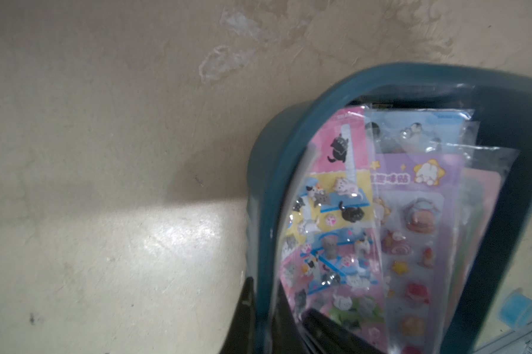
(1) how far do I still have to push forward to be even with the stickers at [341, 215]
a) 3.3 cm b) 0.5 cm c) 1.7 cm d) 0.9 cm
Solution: a)
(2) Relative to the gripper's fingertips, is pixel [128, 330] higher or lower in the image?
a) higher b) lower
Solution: b)
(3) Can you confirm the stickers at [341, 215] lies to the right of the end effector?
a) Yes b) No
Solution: a)
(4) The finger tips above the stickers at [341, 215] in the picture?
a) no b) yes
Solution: a)
